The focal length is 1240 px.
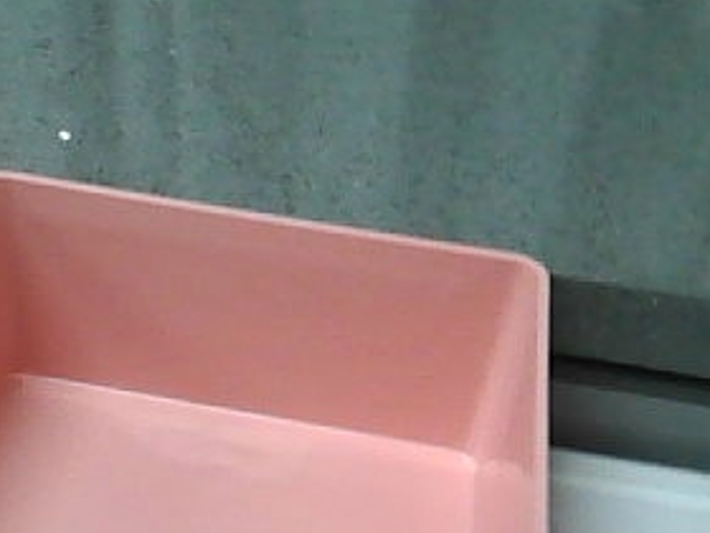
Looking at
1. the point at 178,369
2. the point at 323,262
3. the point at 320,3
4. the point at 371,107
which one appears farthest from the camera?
the point at 320,3

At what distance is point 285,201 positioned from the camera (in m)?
0.526

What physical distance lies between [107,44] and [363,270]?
23.3cm

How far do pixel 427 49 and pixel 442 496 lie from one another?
0.930ft

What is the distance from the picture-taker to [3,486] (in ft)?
1.587

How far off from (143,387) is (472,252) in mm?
159

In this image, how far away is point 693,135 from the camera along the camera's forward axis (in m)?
0.633

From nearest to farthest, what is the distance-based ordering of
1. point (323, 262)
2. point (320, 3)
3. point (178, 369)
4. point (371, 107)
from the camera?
1. point (323, 262)
2. point (178, 369)
3. point (371, 107)
4. point (320, 3)

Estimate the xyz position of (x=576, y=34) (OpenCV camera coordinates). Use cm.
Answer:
(12.7, -13.2, 73.8)

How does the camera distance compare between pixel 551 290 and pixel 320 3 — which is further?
pixel 320 3

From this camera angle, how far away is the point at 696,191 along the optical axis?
57.9 centimetres

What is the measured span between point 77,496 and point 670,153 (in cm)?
32.4

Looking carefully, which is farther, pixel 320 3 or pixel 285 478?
pixel 320 3

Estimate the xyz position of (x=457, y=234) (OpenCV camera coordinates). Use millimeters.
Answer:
(42, -13, 519)

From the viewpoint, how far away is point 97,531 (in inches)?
18.46

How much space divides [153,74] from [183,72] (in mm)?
16

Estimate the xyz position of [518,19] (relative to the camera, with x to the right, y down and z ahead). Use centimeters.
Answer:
(9.5, -14.4, 75.3)

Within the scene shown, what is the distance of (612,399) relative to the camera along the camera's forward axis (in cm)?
53.6

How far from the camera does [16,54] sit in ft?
2.060

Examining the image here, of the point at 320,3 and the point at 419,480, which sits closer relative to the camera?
the point at 419,480

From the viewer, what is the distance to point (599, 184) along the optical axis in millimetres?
574

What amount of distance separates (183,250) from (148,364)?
0.203ft

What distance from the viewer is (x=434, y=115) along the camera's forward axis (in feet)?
2.040
